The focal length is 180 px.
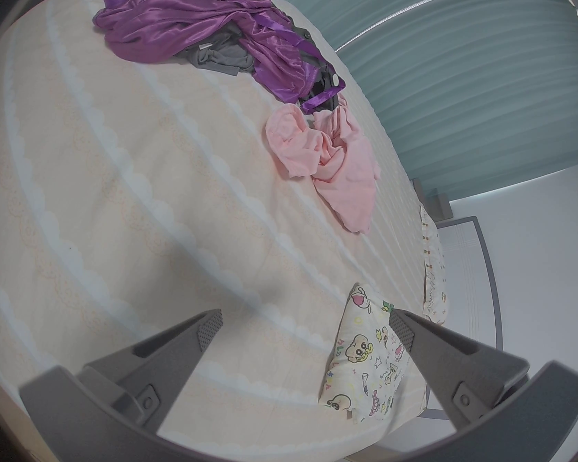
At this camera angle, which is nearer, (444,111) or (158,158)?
(158,158)

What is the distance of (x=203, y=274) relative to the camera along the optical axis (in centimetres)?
14.6

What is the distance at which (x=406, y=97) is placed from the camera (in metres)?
0.916

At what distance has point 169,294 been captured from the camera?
0.123m

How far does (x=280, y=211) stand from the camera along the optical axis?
0.724 ft

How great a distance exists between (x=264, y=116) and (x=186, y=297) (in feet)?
0.817

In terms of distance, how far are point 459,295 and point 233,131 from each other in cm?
147.5

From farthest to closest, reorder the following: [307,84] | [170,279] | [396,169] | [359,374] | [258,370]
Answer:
[396,169], [307,84], [359,374], [258,370], [170,279]

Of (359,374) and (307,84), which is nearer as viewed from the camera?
(359,374)

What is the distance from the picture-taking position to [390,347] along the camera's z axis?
260mm

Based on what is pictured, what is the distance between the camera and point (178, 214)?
0.141 metres

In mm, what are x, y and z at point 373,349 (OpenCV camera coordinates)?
(127, 184, 226)

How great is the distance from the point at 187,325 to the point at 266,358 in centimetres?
13.5

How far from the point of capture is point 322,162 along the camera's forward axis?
9.96 inches

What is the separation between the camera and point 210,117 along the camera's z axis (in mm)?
175

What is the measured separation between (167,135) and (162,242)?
4.01 inches

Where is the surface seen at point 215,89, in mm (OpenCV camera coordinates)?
(-99, -182, 185)

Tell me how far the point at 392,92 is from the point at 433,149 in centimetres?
58.7

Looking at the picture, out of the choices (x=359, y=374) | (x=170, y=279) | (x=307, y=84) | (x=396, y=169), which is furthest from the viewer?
(x=396, y=169)

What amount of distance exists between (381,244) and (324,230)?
9.29 inches

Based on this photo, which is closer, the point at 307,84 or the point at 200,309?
the point at 200,309

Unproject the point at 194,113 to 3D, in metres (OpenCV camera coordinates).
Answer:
(-0.106, -0.129, 0.163)

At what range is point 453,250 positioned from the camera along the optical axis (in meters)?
1.040
